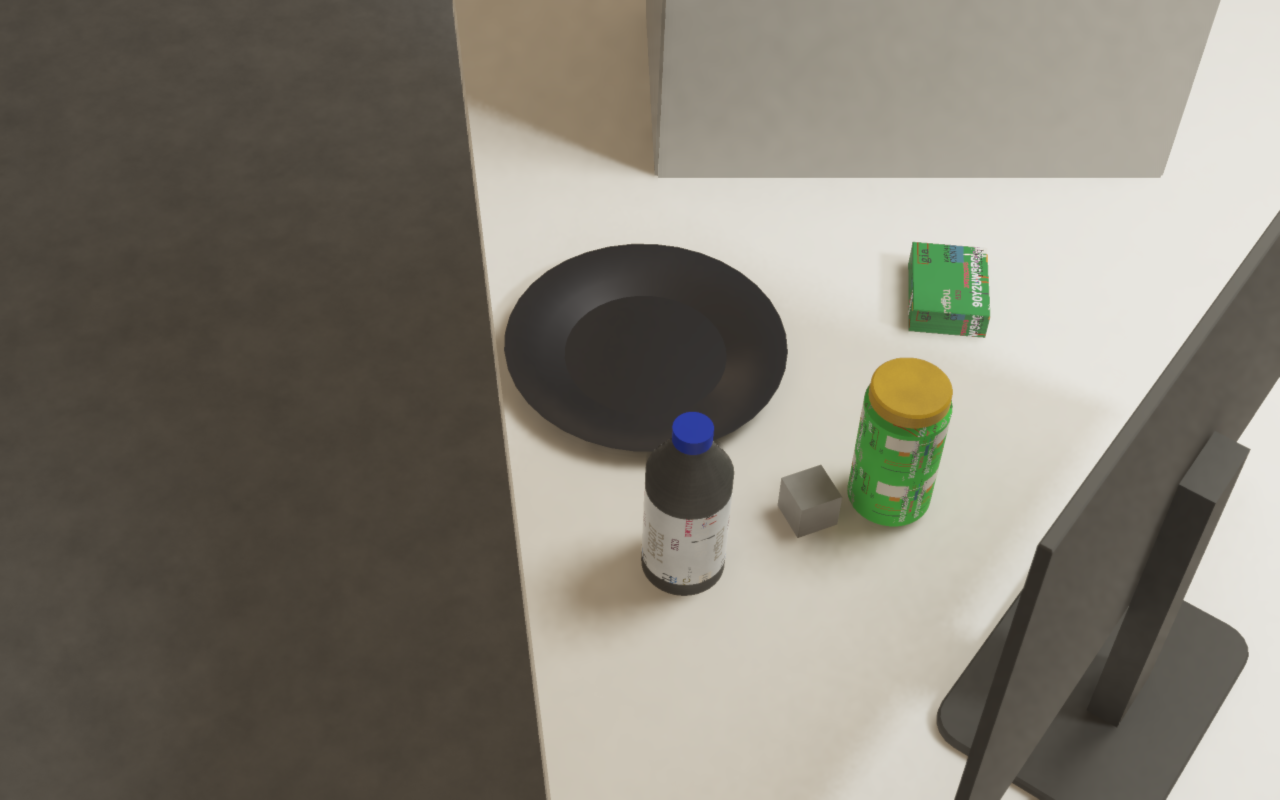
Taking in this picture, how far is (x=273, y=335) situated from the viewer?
2.51 meters

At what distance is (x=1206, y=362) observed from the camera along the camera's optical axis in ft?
3.17

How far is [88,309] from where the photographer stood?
8.300 feet

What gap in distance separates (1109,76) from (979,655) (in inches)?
23.27

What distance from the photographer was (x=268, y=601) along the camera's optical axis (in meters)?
2.21

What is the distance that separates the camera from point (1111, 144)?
1702mm

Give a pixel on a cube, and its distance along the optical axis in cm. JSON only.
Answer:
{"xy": [809, 501], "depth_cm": 141.8}

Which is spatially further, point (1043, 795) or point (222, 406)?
point (222, 406)

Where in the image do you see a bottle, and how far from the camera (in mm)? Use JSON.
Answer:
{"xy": [686, 509], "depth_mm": 1316}

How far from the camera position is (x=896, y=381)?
4.485 feet

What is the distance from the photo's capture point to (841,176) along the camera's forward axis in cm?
172.3

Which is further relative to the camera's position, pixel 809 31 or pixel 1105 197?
pixel 1105 197

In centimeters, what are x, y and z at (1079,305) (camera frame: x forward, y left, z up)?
(162.0, -39.8, 8.5)

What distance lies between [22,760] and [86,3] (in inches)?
56.64

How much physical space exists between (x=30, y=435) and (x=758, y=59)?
1.24 meters

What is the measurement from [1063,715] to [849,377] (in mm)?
366

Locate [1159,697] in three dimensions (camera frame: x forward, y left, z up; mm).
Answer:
(1338, -388, -222)

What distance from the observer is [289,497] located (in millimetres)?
2320

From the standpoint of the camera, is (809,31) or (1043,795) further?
(809,31)
